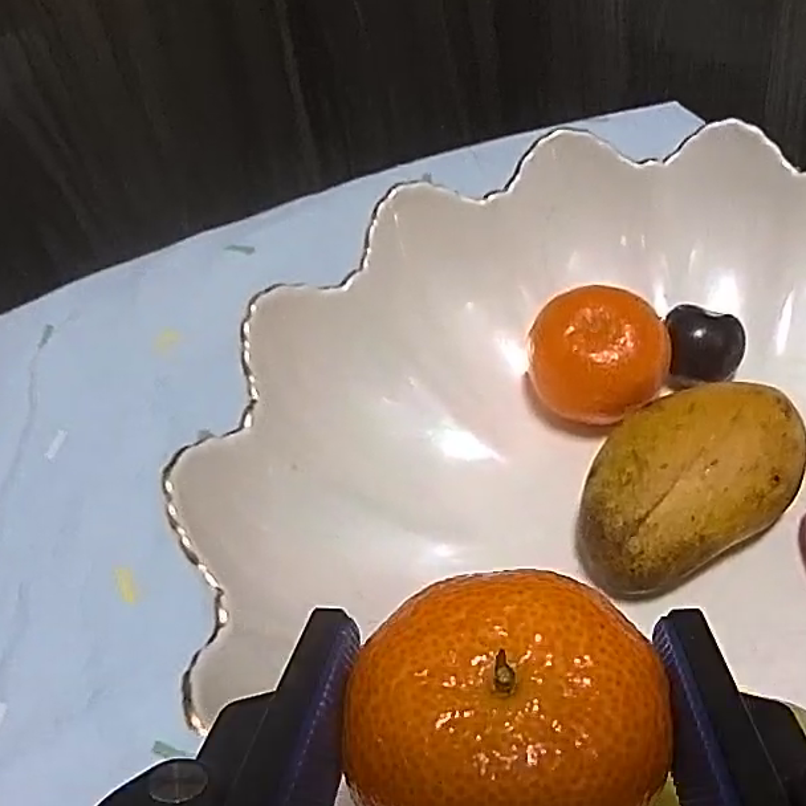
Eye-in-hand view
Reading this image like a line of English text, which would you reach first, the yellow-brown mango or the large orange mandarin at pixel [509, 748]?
The large orange mandarin
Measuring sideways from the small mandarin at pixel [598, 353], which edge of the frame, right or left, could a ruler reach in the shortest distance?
Right
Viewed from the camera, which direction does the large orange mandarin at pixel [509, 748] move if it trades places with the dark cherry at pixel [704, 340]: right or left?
Right
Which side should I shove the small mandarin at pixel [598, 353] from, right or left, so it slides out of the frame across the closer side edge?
Left
